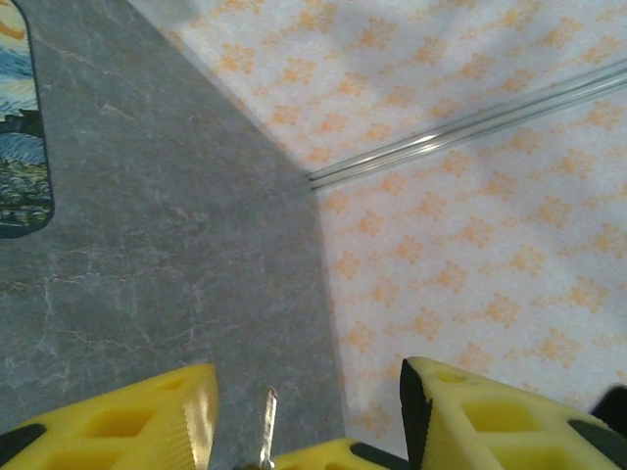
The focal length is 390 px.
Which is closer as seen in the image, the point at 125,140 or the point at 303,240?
the point at 125,140

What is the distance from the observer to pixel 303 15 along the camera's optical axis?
490mm

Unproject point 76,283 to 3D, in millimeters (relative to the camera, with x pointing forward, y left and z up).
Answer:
(269, 163, -33)

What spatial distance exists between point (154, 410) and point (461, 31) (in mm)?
626

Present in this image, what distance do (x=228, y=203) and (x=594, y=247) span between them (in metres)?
0.567

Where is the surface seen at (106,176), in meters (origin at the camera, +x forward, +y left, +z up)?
(0.318, 0.168, 0.049)

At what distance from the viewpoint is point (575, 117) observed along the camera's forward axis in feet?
2.182

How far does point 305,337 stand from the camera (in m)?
0.578

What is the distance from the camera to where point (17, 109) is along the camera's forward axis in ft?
0.605

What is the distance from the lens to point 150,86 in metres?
0.402

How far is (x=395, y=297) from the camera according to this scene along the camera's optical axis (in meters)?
0.714

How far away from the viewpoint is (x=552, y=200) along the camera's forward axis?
646 millimetres

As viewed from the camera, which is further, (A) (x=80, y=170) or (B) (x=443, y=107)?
(B) (x=443, y=107)

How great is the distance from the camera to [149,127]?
1.259 feet

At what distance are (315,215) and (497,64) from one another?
406 mm

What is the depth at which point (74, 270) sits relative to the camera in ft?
0.886

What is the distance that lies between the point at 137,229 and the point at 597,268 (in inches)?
25.69

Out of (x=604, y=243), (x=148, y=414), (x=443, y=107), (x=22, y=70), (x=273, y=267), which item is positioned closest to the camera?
(x=148, y=414)

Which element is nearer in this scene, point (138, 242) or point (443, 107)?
point (138, 242)

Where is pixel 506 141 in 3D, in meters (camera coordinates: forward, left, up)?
(0.704, -0.365, 0.174)

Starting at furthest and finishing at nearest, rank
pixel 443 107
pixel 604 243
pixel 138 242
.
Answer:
pixel 443 107
pixel 604 243
pixel 138 242

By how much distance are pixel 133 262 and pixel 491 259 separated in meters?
0.573

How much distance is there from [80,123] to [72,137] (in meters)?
0.017
